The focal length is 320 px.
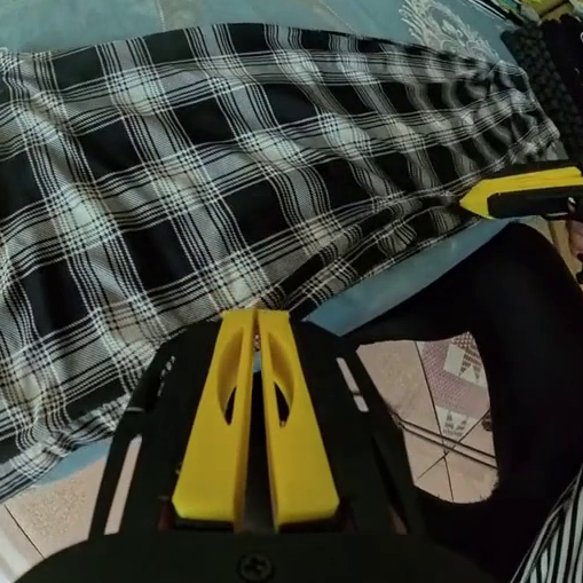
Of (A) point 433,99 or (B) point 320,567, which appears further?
(A) point 433,99

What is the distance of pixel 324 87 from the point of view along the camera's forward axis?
286 mm

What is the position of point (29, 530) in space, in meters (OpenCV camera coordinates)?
(-0.679, 0.621, 0.504)

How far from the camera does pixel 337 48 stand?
0.303m

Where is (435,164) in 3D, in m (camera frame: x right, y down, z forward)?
(0.157, -0.138, 0.320)

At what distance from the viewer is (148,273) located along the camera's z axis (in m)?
0.202

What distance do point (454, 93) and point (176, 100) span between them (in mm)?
361

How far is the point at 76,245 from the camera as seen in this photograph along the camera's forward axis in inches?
7.37

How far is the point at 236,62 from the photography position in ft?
0.839

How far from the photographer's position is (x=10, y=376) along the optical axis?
155 mm

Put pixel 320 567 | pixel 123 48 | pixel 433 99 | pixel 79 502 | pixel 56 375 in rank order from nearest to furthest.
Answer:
pixel 320 567 < pixel 56 375 < pixel 123 48 < pixel 433 99 < pixel 79 502

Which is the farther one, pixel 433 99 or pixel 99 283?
pixel 433 99

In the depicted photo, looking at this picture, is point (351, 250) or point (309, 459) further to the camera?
point (351, 250)

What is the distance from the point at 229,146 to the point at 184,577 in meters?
0.263

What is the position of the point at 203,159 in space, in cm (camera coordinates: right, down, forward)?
(-6.5, -10.2, 23.2)

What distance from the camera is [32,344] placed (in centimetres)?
16.5

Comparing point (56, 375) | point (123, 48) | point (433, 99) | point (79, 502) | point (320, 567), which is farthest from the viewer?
point (79, 502)

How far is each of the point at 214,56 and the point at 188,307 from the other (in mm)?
231

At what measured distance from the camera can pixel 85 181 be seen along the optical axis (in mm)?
194

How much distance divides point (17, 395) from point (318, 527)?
8.22 inches

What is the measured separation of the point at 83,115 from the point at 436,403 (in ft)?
3.840

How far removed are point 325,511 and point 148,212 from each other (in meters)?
0.213

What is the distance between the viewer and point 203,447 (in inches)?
2.65
